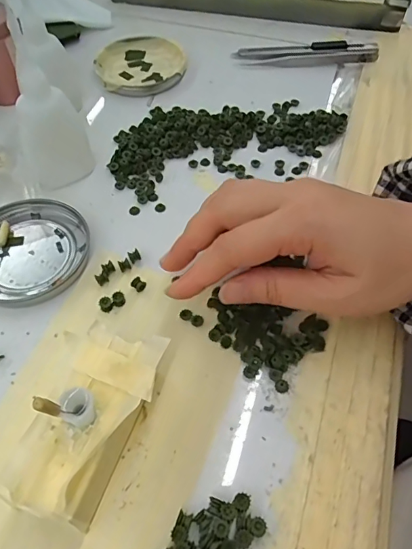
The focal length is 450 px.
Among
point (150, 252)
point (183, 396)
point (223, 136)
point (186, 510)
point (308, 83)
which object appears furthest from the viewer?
point (308, 83)

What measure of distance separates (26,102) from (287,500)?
26.7 cm

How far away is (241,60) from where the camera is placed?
1.349 feet

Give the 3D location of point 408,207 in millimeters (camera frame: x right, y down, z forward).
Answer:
(101, -34, 225)

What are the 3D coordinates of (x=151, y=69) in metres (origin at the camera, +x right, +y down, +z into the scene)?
(-0.049, -0.186, 0.404)

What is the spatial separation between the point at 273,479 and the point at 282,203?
0.435 ft

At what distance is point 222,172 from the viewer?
0.331m

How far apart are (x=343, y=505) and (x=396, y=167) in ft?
0.590

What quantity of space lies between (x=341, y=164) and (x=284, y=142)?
0.152 feet

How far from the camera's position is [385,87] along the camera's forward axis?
1.243 feet

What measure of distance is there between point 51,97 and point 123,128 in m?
0.081

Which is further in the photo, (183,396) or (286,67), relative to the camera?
(286,67)

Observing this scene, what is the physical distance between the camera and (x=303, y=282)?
0.224 m

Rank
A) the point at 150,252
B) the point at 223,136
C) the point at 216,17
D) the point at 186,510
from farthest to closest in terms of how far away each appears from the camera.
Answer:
1. the point at 216,17
2. the point at 223,136
3. the point at 150,252
4. the point at 186,510

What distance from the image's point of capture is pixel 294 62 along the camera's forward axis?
40.5 cm

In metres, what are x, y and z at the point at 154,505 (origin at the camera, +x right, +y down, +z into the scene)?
(-0.024, 0.106, 0.210)

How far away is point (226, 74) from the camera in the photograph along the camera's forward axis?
1.318 feet

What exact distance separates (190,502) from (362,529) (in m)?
0.078

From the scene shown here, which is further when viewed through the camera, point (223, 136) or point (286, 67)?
point (286, 67)

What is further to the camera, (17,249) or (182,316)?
(17,249)

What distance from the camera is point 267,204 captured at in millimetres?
225

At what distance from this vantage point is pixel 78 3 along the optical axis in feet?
1.486

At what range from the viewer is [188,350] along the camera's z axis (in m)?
0.253
